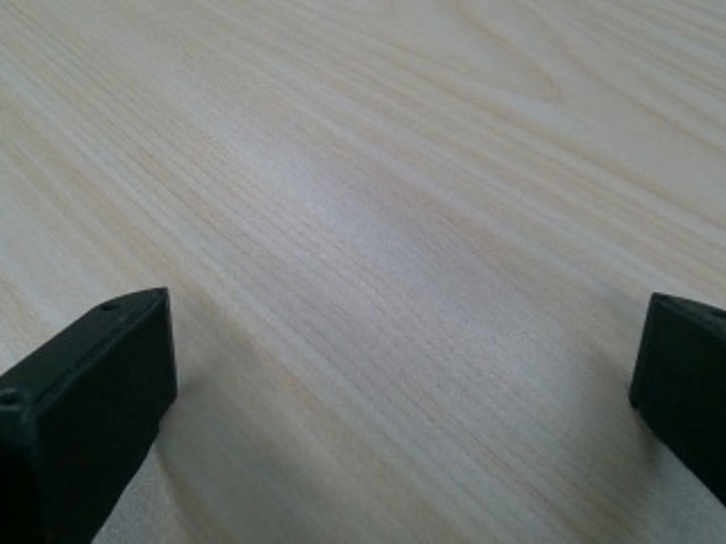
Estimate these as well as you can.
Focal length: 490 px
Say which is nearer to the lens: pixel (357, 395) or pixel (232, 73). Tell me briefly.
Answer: Measured from the camera, the closer of pixel (357, 395) and pixel (232, 73) is pixel (357, 395).
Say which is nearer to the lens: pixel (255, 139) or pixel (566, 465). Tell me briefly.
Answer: Measured from the camera, the closer of pixel (255, 139) and pixel (566, 465) is pixel (566, 465).
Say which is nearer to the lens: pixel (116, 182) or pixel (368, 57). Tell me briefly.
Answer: Measured from the camera, the closer of pixel (116, 182) and pixel (368, 57) is pixel (116, 182).
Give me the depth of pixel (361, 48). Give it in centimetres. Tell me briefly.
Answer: Pixel (361, 48) appears at a camera distance of 14.5 cm.
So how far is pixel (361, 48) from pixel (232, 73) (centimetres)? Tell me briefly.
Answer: As the crow flies, pixel (361, 48) to pixel (232, 73) is 3.8 cm.
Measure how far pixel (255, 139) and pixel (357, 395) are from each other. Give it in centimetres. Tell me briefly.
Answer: distance from pixel (255, 139) to pixel (357, 395) is roughly 7.2 cm
